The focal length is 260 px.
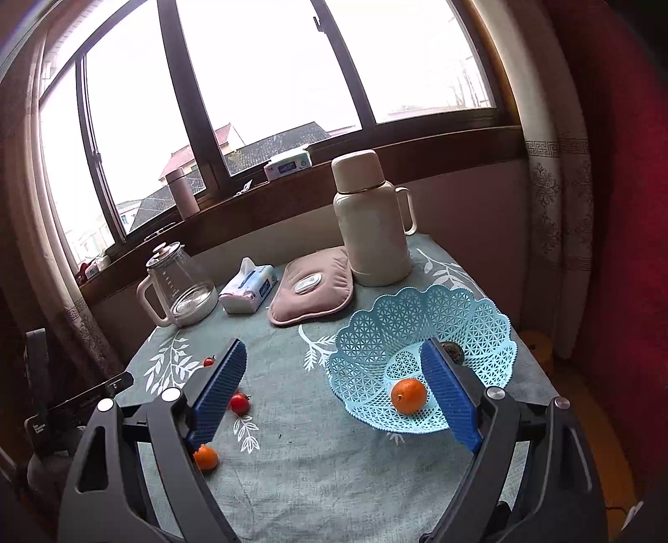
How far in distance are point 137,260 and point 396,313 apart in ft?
2.910

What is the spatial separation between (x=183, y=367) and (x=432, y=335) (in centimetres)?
46.1

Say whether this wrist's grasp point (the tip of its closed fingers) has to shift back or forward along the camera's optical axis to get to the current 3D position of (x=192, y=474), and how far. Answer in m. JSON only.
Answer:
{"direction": "back", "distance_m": 0.087}

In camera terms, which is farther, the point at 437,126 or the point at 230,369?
the point at 437,126

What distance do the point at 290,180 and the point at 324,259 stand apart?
0.892 feet

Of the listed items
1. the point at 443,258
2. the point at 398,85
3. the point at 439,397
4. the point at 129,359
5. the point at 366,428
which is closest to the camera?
the point at 439,397

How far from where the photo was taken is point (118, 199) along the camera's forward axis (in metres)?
0.792

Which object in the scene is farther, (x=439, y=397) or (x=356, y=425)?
(x=356, y=425)

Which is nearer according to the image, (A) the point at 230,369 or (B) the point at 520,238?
(A) the point at 230,369

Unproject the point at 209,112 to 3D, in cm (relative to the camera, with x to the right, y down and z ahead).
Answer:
(-42.3, -56.1, 69.0)

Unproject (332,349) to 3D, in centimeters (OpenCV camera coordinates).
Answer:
(0.2, 11.4, 37.5)

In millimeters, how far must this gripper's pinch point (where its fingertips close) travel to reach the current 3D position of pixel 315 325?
312

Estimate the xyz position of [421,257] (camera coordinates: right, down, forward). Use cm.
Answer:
(19.3, -3.5, 52.4)

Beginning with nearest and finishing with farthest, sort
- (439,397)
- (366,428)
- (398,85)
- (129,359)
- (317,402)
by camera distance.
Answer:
(439,397)
(366,428)
(317,402)
(398,85)
(129,359)

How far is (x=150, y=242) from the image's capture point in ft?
2.352

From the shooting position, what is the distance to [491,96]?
62.8 cm

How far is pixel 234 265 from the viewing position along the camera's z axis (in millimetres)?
768

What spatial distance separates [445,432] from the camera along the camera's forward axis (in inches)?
8.34

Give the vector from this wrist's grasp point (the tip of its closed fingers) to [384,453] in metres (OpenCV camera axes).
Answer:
(0.054, 0.151, 0.087)

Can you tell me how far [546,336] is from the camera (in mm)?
775

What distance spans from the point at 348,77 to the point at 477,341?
2.588 ft

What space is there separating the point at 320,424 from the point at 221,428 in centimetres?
14.9

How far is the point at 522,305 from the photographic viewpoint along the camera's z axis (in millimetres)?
878

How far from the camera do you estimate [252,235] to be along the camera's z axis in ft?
2.398

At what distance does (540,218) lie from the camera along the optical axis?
0.644 m

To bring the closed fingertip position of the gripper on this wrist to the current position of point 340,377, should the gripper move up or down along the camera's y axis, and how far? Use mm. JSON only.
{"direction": "down", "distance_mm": 83}

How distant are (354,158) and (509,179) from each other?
631mm
